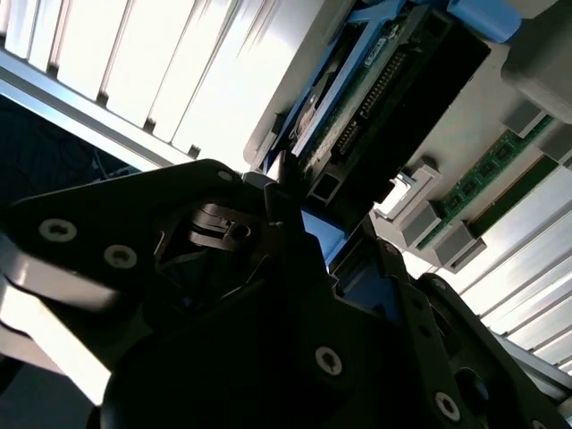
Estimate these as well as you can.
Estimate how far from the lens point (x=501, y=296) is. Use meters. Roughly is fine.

0.34 meters

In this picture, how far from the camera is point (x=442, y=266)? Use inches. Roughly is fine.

11 inches

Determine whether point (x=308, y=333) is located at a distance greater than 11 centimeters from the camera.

no

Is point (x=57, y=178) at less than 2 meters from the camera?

yes

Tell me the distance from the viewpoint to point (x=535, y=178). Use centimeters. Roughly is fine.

25 centimeters

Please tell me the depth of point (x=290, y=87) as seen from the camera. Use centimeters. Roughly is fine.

24 centimeters

